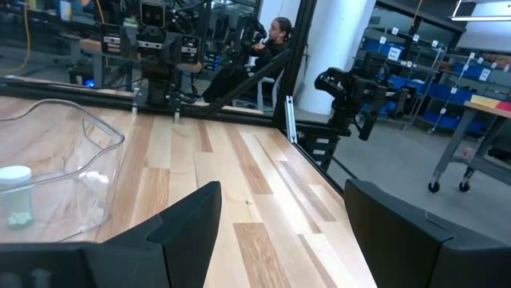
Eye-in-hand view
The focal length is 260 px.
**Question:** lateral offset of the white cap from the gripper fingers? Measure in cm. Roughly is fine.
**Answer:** 26cm to the left.

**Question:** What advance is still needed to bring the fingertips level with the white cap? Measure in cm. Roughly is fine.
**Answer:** 14cm.

